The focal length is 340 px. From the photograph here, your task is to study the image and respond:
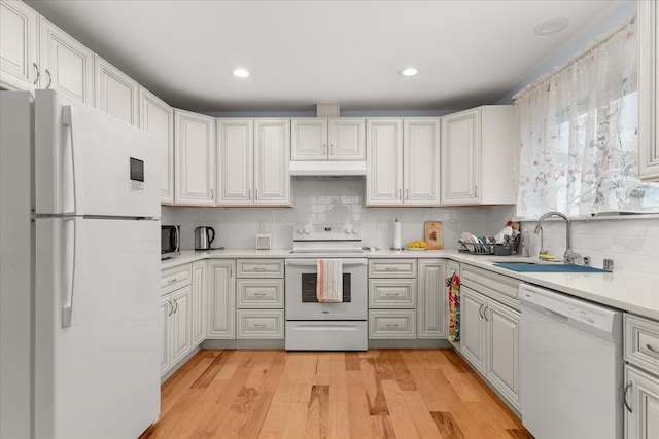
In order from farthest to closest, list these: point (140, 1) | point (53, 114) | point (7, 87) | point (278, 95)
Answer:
1. point (278, 95)
2. point (140, 1)
3. point (7, 87)
4. point (53, 114)

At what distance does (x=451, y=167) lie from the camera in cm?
349

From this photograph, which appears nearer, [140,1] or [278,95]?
[140,1]

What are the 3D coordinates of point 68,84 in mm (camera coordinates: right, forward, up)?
(-1544, 1986, 798)

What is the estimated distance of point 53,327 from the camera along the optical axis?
1.32m

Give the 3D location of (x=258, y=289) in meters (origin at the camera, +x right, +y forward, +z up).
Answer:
(-0.69, 3.28, -0.68)

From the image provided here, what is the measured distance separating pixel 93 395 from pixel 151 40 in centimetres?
221

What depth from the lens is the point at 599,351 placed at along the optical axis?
1324 millimetres

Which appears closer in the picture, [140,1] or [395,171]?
[140,1]

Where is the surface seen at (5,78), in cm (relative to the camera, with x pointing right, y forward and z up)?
(-153, 159, 67)

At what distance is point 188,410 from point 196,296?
106cm

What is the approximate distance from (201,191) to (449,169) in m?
2.58

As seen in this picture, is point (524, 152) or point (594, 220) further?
point (524, 152)

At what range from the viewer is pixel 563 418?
153cm

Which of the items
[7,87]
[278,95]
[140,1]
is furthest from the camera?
[278,95]

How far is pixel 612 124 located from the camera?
2.00 metres

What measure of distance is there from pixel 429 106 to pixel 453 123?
16.0 inches

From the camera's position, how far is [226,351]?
10.7 ft

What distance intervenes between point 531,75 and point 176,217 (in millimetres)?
3836

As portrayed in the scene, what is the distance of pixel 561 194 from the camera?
2.55m

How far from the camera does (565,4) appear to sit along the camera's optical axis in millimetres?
1982

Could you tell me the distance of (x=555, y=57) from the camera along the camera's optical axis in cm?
261

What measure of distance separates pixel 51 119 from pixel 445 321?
3209 mm
